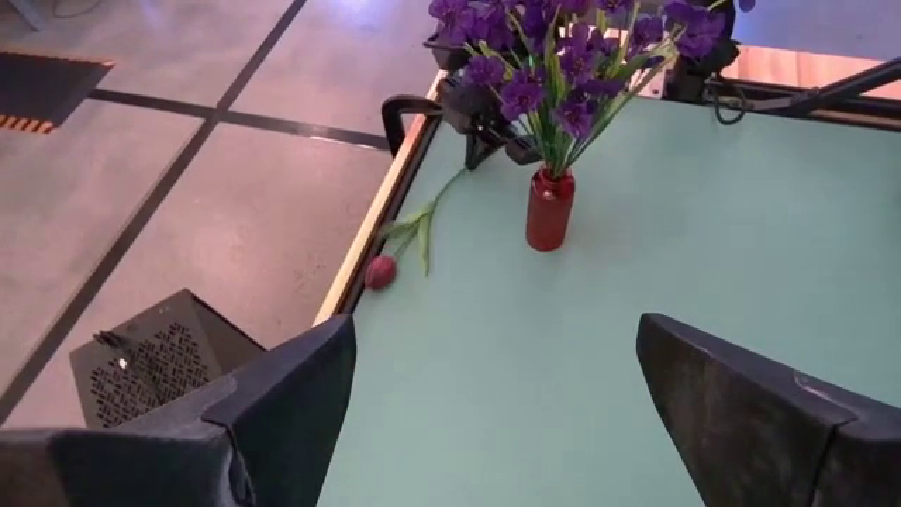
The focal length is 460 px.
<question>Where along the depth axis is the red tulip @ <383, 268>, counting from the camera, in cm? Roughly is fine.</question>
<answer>58 centimeters.</answer>
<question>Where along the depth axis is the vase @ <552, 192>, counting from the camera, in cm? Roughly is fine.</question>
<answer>52 centimeters.</answer>
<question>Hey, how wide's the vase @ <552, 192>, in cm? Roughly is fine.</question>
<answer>5 centimeters.</answer>
